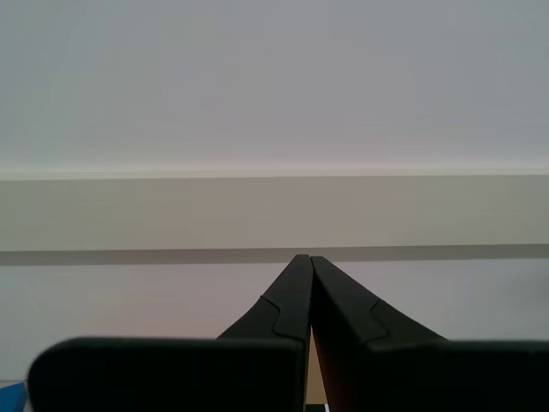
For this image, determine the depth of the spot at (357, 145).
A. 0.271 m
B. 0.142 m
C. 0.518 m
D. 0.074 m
A

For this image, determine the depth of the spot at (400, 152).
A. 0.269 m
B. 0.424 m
A

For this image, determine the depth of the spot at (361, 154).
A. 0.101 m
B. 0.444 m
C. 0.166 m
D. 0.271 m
D

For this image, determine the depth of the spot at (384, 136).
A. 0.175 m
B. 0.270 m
B

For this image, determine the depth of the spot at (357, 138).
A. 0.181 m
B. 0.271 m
B

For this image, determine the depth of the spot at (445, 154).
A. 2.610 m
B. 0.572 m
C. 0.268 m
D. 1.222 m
C

